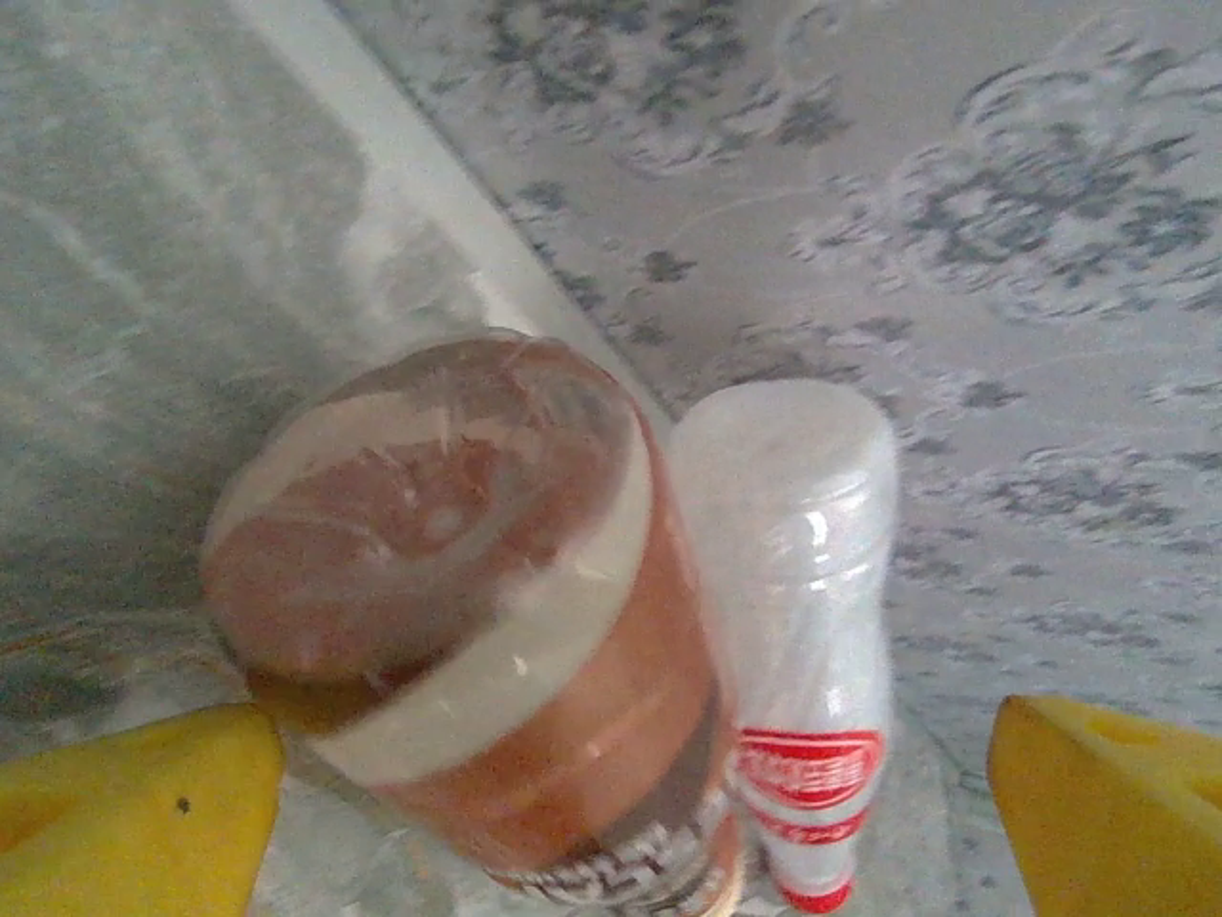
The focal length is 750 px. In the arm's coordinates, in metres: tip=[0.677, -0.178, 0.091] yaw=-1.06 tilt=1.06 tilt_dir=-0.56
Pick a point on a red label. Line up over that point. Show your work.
Red label: pixel (804, 772)
Going straight down, the gripper lands at: (630, 741)
Error right in the image ≈ 0.120 m
Error up in the image ≈ -0.052 m
Image right, in the arm's axes = (cos(yaw), sin(yaw)) = (cos(-1.06), sin(-1.06)) = (0.489, -0.872)
Image up, in the arm's axes = (-sin(yaw), cos(yaw)) = (0.872, 0.489)
Move = error right × image right + error up × image up = 0.120 × (0.489, -0.872) + (-0.052) × (0.872, 0.489) = (0.013, -0.130) m
Goal = tip + move = (0.677, -0.178) + (0.013, -0.130) = (0.690, -0.308) m
Distance to move = √(0.013² + (-0.130)²) = 0.131 m
Lined up to begin with (within 0.02 m)? 0.131 ≥ 0.02, so no
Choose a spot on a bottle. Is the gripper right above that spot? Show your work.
Bottle: pixel (787, 482)
Going straight down, the gripper lands at: (630, 741)
Error right in the image ≈ 0.076 m
Error up in the image ≈ 0.030 m
Image right, in the arm's axes = (cos(yaw), sin(yaw)) = (cos(-1.06), sin(-1.06)) = (0.489, -0.872)
Image up, in the arm's axes = (-sin(yaw), cos(yaw)) = (0.872, 0.489)
Move = error right × image right + error up × image up = 0.076 × (0.489, -0.872) + 0.030 × (0.872, 0.489) = (0.063, -0.052) m
Goal = tip + move = (0.677, -0.178) + (0.063, -0.052) = (0.740, -0.230) m
Distance to move = √(0.063² + (-0.052)²) = 0.082 m
Lined up (within 0.02 m)? 0.082 ≥ 0.02, so no
